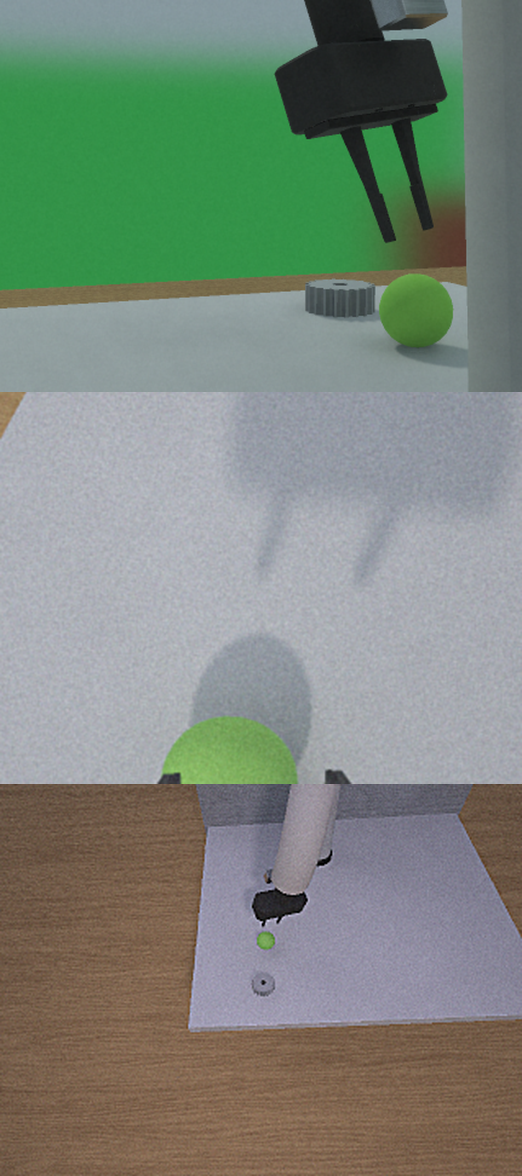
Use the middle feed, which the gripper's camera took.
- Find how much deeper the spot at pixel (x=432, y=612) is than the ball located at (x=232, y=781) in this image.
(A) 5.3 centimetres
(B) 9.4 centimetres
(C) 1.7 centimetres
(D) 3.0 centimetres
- A
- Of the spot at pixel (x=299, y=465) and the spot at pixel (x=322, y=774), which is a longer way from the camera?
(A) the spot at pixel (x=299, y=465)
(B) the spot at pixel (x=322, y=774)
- A
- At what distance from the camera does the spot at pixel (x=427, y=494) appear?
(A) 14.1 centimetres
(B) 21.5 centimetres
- B
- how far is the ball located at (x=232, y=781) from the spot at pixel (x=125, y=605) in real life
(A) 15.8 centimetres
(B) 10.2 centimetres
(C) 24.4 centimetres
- B
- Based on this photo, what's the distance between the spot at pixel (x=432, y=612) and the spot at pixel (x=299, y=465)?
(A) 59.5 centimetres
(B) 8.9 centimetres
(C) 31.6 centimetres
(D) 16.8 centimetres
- B
